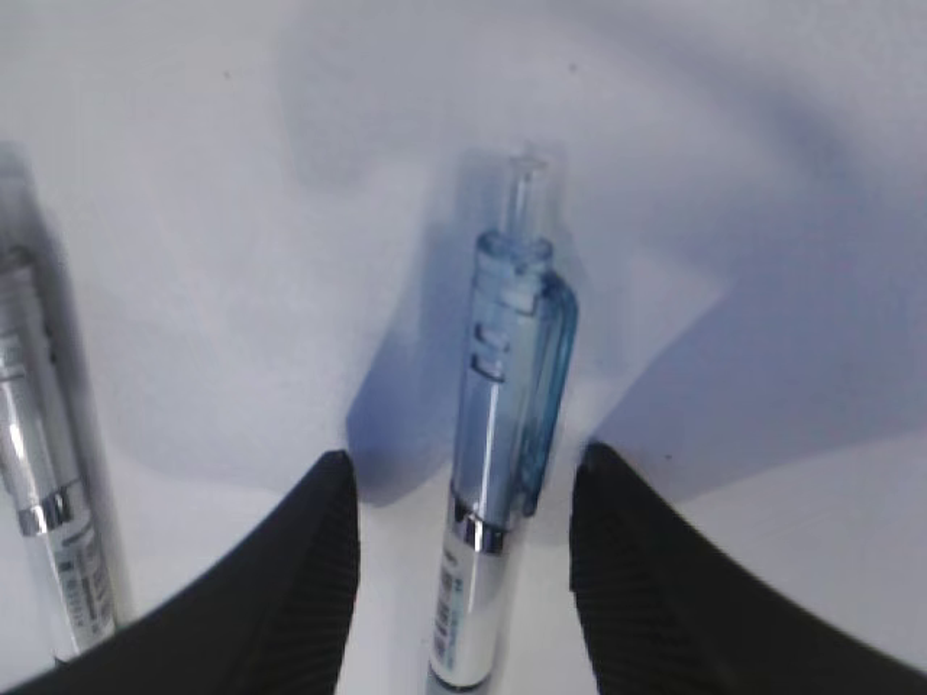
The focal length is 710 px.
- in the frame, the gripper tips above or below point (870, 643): above
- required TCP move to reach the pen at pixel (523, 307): 9 millimetres to the right, 34 millimetres up, 10 millimetres back
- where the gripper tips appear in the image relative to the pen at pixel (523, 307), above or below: below
